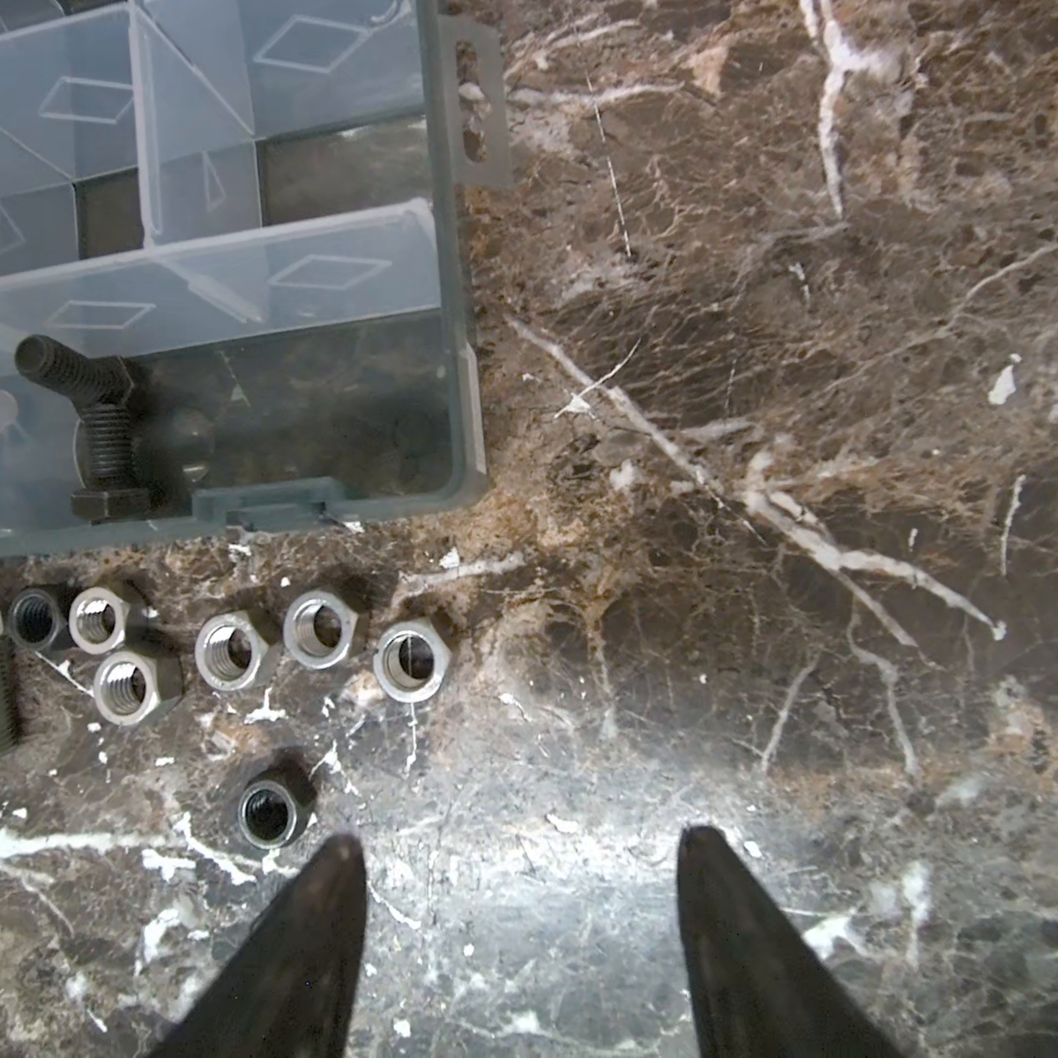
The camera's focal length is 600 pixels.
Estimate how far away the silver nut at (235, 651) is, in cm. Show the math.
Actual size ≈ 2.8 cm
Edge pixels: (195, 657), (279, 645)
Apparent size = √((279 − 195)² + (657 − 645)²) = 85 px
Depth = focal length × actual size ÷ apparent size = 600 × 2.8 ÷ 85 = 19.8 cm
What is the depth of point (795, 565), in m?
0.181
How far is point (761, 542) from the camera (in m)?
0.183
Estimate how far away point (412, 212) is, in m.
0.141
